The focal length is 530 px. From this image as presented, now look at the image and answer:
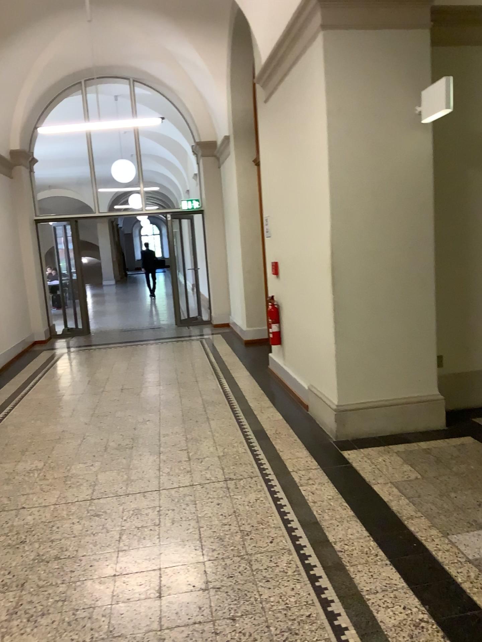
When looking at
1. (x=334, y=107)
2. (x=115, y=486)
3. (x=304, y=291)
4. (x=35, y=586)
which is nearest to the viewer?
(x=35, y=586)

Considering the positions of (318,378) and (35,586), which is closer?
(35,586)

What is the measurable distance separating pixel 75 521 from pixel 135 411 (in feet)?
6.25

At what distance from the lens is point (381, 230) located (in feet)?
12.2

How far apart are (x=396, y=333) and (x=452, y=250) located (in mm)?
864

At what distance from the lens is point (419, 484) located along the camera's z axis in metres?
3.03

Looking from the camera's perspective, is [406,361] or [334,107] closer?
[334,107]

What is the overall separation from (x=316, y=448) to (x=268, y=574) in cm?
141

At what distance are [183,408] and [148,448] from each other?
3.00 feet

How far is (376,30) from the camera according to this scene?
356 cm

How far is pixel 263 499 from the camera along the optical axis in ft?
9.80

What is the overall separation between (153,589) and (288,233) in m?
3.28

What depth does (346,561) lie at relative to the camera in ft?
7.73

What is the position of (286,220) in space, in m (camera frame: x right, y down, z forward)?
(0.40, -0.89, 4.83)

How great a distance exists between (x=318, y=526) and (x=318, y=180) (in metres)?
2.25

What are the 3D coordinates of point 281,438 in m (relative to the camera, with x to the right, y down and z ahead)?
(0.28, 0.87, 3.86)

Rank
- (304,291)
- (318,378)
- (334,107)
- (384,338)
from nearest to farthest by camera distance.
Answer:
(334,107), (384,338), (318,378), (304,291)

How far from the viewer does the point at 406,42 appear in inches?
142

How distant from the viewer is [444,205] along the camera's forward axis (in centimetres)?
412

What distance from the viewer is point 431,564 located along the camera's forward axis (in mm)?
2293

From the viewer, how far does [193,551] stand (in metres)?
2.52

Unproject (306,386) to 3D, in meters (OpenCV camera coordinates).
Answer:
(0.54, 0.57, 4.48)
